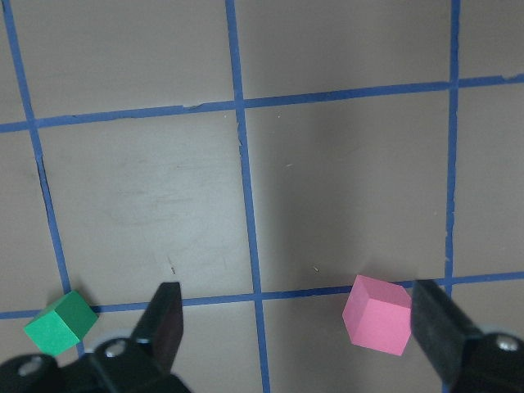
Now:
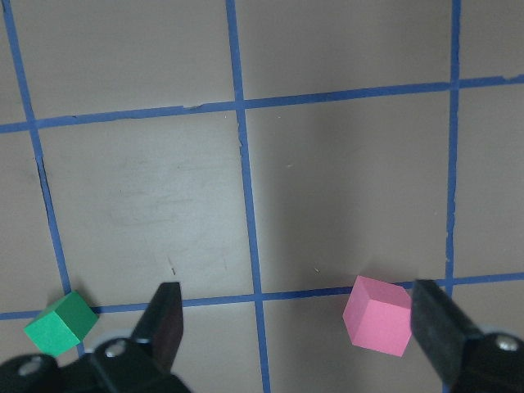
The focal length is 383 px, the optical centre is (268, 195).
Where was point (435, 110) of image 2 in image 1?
[435, 109]
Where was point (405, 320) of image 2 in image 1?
[405, 319]
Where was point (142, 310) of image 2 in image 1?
[142, 310]
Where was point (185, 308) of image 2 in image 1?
[185, 307]
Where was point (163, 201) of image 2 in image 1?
[162, 200]
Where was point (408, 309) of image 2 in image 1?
[407, 309]
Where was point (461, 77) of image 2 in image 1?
[460, 76]
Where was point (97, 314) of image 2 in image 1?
[96, 314]
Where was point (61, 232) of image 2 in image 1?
[61, 232]
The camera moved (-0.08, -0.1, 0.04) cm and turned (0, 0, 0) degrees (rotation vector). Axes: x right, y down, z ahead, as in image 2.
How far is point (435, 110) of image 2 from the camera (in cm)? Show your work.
Same point in image 1: (435, 109)
Lens distortion: small
With the camera's turn undone = (435, 109) rotated by (0, 0, 0) degrees = (435, 109)
Shift in y = 109 − 110 = -1 px, too small to triangulate
Depth ≈ 42.8 cm
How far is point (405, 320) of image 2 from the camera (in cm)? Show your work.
Same point in image 1: (405, 319)
Lens distortion: small
With the camera's turn undone = (405, 319) rotated by (0, 0, 0) degrees = (405, 319)
Shift in y = 319 − 320 = -1 px, too small to triangulate
Depth ≈ 41.8 cm
